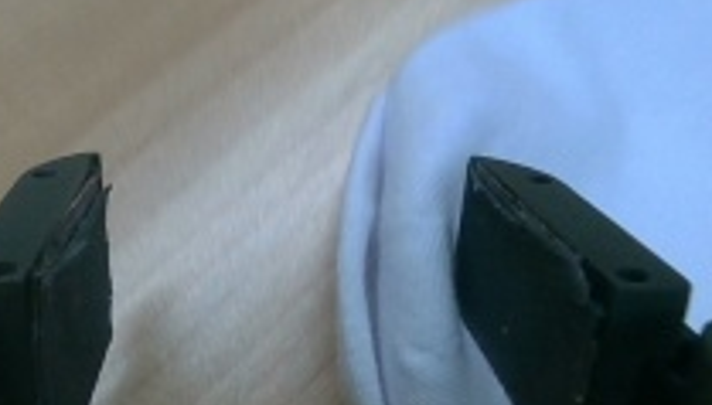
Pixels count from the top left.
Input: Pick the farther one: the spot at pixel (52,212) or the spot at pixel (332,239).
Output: The spot at pixel (332,239)
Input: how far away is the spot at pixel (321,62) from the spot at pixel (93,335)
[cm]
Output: Approx. 8.2 centimeters
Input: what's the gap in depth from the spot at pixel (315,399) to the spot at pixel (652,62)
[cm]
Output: Approx. 3.3 centimeters
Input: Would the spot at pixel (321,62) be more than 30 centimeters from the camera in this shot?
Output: No
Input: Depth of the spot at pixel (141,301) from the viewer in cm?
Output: Approx. 13.0 centimeters
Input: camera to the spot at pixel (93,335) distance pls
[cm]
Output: Approx. 9.2 centimeters
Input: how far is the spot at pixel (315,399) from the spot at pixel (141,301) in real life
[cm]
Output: Approx. 3.6 centimeters
